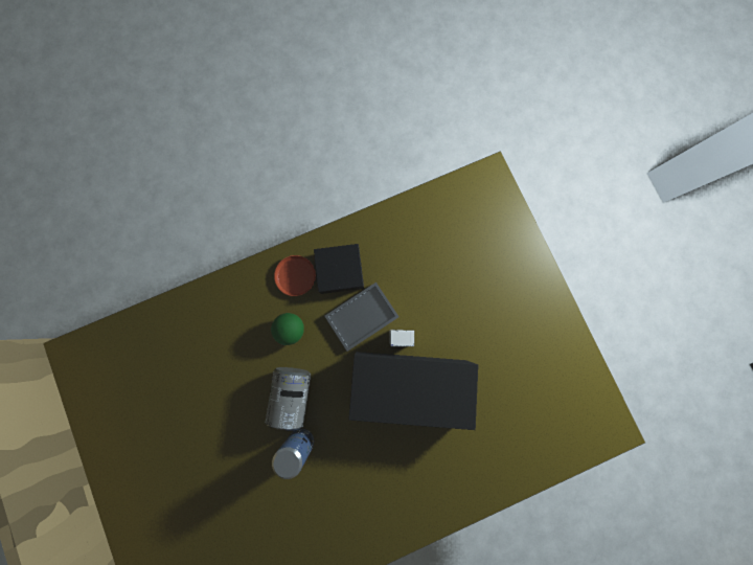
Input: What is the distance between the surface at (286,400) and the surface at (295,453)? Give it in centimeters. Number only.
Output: 10.4
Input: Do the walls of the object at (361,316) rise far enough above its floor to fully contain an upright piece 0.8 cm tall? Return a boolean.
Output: True
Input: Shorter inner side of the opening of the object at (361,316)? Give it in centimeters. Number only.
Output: 7.7
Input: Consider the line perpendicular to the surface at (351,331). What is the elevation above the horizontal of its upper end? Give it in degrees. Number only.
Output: 90
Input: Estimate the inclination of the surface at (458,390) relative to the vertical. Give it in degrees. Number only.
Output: 90
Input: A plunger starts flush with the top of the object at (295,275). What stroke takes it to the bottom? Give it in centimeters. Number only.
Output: 1.1
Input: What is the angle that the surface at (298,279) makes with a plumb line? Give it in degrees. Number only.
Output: 90
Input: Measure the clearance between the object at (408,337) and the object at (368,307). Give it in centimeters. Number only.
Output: 1.3
